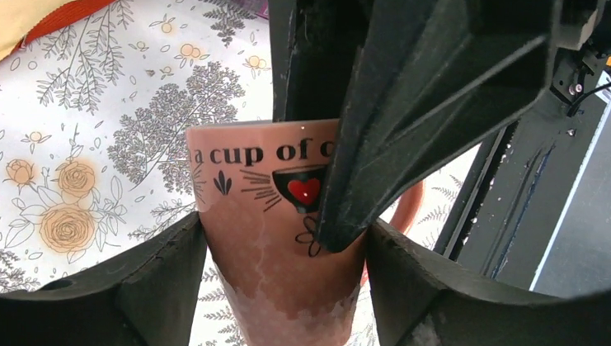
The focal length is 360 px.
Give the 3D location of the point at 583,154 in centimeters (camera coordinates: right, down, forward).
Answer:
(36.2, -2.4, 47.6)

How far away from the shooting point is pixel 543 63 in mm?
93

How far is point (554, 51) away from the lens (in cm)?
9.0

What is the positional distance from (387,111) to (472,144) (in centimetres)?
4.0

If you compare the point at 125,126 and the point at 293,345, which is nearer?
the point at 293,345

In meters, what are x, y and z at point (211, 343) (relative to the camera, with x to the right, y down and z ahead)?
(-0.087, 0.157, 0.320)

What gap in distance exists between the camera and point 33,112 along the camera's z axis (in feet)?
0.87

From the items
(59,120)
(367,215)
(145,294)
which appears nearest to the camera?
(145,294)

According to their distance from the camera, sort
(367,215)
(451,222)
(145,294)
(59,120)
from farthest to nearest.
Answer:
(451,222)
(59,120)
(367,215)
(145,294)

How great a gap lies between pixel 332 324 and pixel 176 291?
0.06 m

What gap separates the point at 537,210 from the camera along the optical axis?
45.1 centimetres

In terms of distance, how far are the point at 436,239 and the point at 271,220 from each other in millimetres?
339

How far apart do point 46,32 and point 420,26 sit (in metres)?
0.31

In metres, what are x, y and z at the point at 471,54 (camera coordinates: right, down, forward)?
(0.041, -0.029, 0.089)

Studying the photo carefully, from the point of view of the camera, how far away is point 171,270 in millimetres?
100

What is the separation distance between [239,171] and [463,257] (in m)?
0.38

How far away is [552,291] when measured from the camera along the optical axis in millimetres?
465

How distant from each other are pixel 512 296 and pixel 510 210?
43.1cm

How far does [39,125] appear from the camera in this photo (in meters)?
0.27

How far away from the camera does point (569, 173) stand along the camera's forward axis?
0.47 metres

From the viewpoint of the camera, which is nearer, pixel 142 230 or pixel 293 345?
pixel 293 345

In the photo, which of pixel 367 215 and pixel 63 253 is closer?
pixel 367 215

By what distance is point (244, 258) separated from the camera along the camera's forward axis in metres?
0.12
